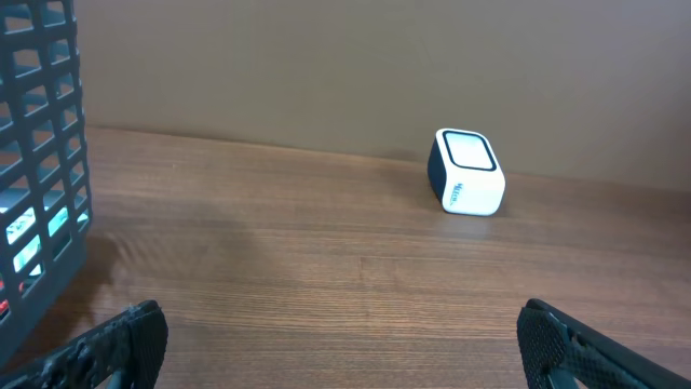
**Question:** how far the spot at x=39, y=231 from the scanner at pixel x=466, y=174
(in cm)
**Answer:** ~46.2 cm

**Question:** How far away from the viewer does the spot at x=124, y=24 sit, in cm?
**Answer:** ~51.6 cm

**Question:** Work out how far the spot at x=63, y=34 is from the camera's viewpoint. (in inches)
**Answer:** ~9.5 in

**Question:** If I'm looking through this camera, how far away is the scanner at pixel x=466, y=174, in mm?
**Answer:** ~490 mm

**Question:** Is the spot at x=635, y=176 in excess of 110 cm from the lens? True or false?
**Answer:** false

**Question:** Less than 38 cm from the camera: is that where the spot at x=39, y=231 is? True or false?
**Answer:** true

